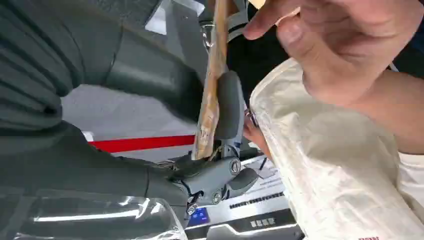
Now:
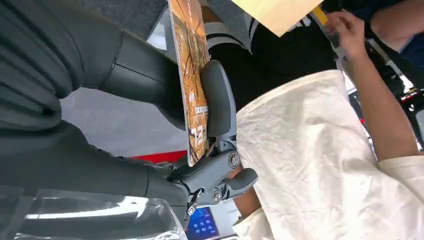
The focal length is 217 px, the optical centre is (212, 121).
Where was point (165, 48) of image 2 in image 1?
[164, 32]
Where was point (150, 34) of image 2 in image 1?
[151, 17]
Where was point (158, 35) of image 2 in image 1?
[159, 19]
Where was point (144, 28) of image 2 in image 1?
[145, 10]
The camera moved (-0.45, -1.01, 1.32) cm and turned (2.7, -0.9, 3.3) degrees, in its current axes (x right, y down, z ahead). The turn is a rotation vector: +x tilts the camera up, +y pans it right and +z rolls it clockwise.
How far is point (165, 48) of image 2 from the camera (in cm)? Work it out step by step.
Same point in image 1: (164, 32)
Lens distortion: small
Without the rotation = (164, 32) rotated by (-2.7, 0.9, -3.3) degrees = (164, 47)
Disparity in x = 164 − 165 = -1 px, too small to triangulate
Depth ≈ 156.0 cm
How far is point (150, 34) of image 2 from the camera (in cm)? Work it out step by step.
Same point in image 1: (151, 17)
Lens distortion: small
Without the rotation = (151, 17) rotated by (-2.7, 0.9, -3.3) degrees = (150, 33)
Disparity in y = 33 − 34 = -1 px, too small to triangulate
Depth ≈ 140.0 cm
